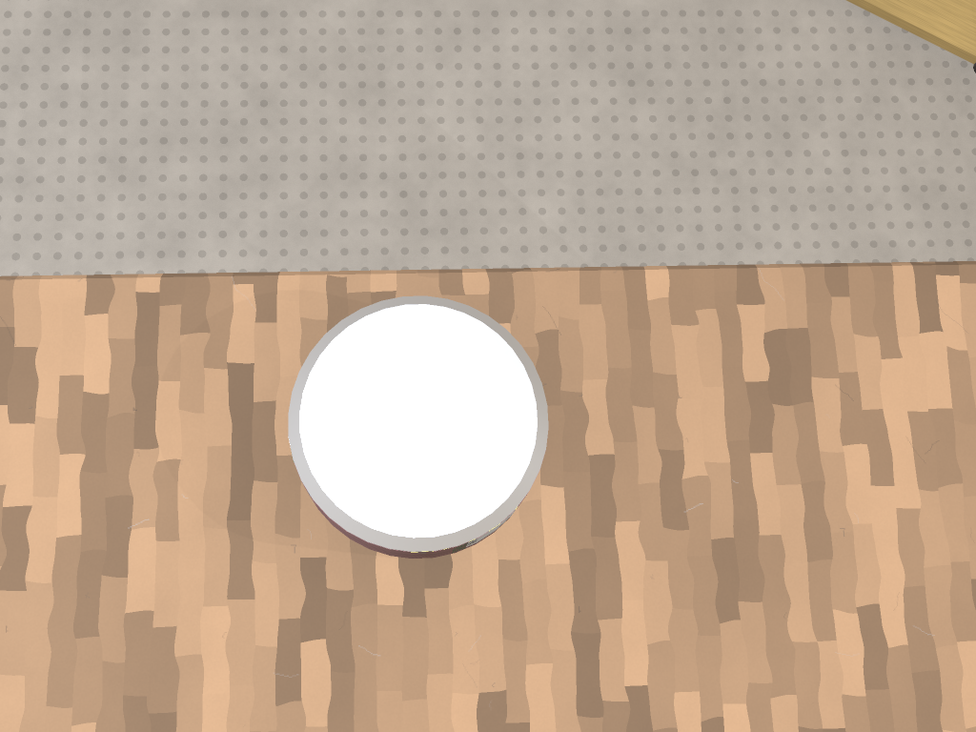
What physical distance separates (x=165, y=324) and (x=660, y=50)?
1043 millimetres

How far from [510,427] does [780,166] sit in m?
1.03

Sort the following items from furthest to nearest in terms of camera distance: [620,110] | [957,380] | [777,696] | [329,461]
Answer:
[620,110]
[957,380]
[777,696]
[329,461]

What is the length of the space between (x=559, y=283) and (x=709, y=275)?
0.182ft

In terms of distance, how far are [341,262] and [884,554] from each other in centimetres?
93.2

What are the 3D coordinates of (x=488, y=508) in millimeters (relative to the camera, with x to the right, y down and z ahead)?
(0, 45, 409)

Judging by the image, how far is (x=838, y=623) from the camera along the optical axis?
44.3cm

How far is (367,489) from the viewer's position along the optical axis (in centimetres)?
40.8

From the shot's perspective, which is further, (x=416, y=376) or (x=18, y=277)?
(x=18, y=277)

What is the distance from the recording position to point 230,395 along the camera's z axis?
0.45 m

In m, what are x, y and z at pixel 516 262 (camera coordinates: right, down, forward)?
(0.029, -0.107, 1.330)

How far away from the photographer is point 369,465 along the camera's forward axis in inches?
16.15

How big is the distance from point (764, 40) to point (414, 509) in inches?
44.30

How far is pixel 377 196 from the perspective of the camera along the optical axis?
4.386 ft

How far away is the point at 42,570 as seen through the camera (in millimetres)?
430

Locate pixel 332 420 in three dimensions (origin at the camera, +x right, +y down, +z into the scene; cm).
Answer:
(-5.0, 1.8, 41.3)

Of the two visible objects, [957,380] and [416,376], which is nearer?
[416,376]

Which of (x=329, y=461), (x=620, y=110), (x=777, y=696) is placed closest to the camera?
(x=329, y=461)

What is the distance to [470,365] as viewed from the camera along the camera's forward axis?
420 mm

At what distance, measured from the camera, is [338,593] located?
1.427ft

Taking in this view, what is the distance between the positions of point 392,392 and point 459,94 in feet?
3.27

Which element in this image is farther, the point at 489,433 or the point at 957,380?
the point at 957,380

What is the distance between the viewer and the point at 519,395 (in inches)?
16.48
